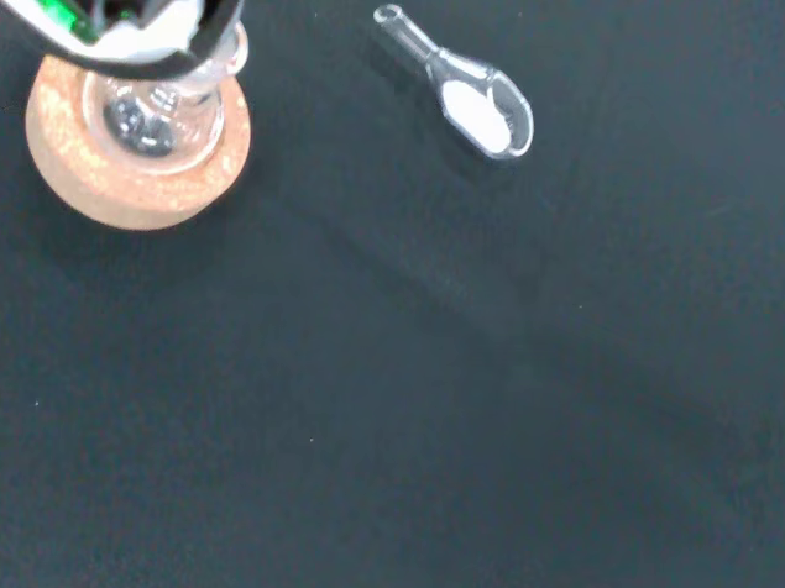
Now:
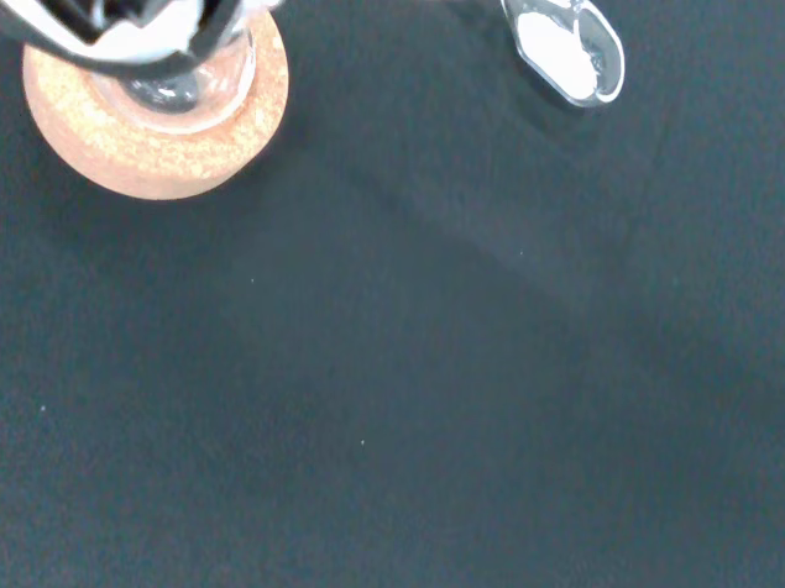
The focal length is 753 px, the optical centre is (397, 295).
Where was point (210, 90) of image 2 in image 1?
[185, 141]
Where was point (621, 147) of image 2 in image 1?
[532, 194]
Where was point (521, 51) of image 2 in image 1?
[446, 113]
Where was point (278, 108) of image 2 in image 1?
[242, 154]
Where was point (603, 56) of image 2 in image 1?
[514, 117]
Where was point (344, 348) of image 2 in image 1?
[295, 359]
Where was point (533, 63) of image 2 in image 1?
[457, 124]
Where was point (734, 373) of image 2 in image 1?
[635, 389]
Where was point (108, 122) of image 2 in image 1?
[101, 165]
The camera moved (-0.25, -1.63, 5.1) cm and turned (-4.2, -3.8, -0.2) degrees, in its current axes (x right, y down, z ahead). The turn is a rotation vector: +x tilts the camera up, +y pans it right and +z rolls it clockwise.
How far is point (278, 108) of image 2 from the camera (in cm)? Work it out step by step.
In image 1: (242, 154)
Lens distortion: small
Corrected for the turn = (242, 154) rotated by (4.2, 3.8, 0.2) degrees = (292, 97)
Disparity in x = 292 - 278 = 14 px
Pixels from centre = 292 - 397 = -105 px
Depth = (focal length * move right - pixels from centre * move ahead) / disparity = (753 * (-0.25) - (-105) * 5.1) / 14 = (-188.25 - (-535.5)) / 14 = 347.25 / 14 = 24.8 cm
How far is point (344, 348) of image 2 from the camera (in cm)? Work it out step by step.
In image 1: (295, 359)
Lens distortion: small
Corrected for the turn = (295, 359) rotated by (4.2, 3.8, 0.2) degrees = (346, 303)
Disparity in y = 303 - 348 = -45 px
Pixels from centre = 303 - 295 = 8 px
Depth = (focal length * move down - pixels from centre * move ahead) / disparity = (753 * (-1.63) - 8 * 5.1) / (-45) = (-1227.39 - 40.8) / (-45) = -1268.19 / (-45) = 28.2 cm
